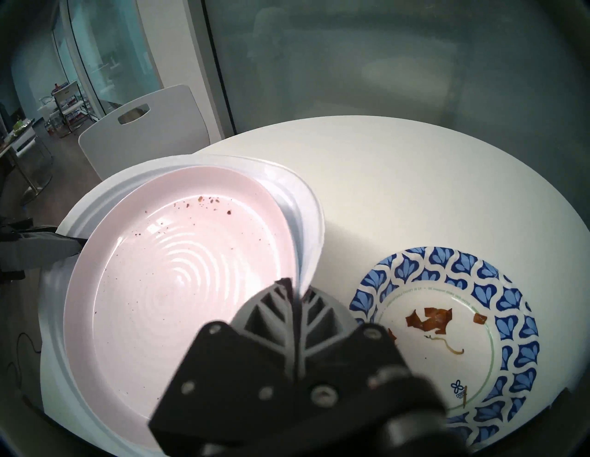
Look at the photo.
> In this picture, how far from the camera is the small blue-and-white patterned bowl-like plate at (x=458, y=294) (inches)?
9 inches
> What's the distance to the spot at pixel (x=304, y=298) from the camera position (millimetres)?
104 millimetres
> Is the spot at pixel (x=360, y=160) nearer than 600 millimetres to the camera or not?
yes
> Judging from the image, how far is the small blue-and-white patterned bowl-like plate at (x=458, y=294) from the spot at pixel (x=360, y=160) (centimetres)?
27 centimetres
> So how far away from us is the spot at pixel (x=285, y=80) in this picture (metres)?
0.77 metres
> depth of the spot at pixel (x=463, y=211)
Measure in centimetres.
30 centimetres
